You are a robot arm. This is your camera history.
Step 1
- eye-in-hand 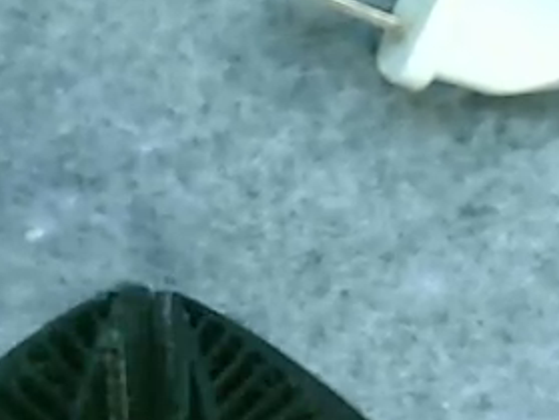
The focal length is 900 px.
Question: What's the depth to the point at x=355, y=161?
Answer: 11.7 centimeters

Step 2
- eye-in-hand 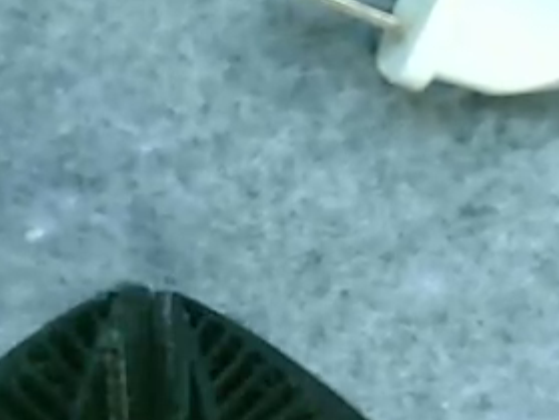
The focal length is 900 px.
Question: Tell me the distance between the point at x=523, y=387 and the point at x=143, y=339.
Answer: 5.3 centimeters

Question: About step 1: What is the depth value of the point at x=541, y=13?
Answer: 10.2 centimeters

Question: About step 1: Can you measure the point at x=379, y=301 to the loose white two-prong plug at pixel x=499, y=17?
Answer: 4.2 centimeters

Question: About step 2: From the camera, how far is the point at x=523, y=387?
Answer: 12.9 centimeters

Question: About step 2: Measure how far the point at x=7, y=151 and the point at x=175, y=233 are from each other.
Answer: 2.4 centimeters

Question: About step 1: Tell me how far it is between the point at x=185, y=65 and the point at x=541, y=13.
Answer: 4.2 centimeters

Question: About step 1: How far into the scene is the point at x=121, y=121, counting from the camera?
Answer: 11.2 centimeters

